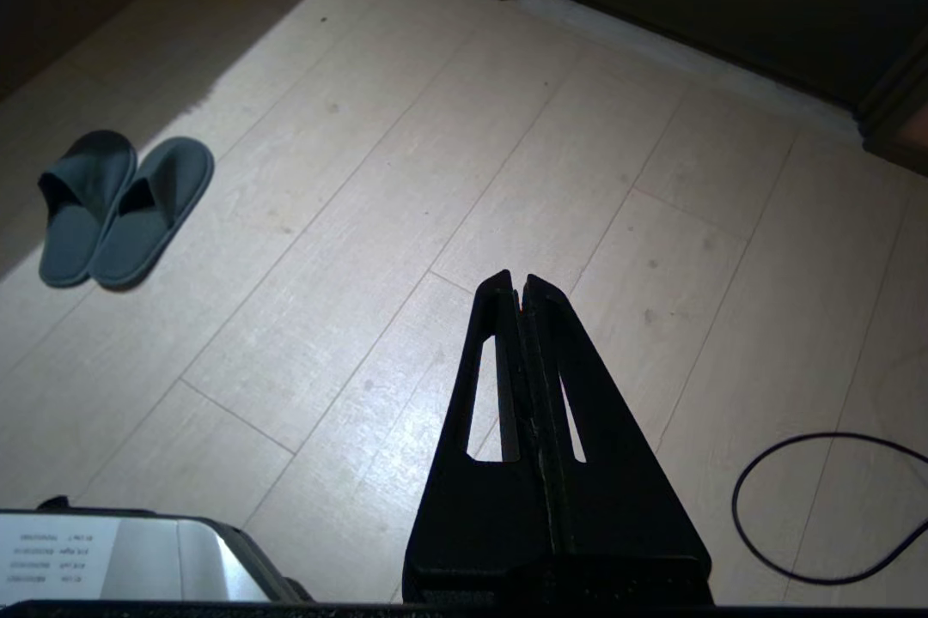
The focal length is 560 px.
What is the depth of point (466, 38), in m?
1.029
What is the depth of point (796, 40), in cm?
92.6
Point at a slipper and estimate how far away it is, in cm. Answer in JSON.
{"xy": [158, 200], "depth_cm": 82.5}
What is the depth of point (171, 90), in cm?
95.6
